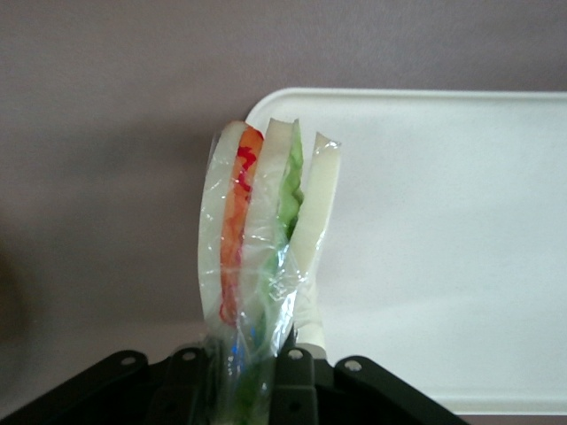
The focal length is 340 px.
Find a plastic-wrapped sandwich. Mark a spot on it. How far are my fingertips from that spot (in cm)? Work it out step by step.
Where the fingertips would meet: pixel (260, 327), depth ≈ 16.3 cm
Plastic-wrapped sandwich: pixel (262, 226), depth ≈ 12.7 cm
Forward = object depth - fingertip depth = 12.7 - 16.3 = -3.6 cm
Right of the fingertips ≈ 0.4 cm
Down from the fingertips ≈ -4.9 cm
Distance = sqrt(forward^2 + right^2 + down^2) = sqrt((-3.6)^2 + 0.4^2 + (-4.9)^2) = 6.1 cm
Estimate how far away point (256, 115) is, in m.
0.217
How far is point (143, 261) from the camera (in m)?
0.256
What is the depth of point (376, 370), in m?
0.108
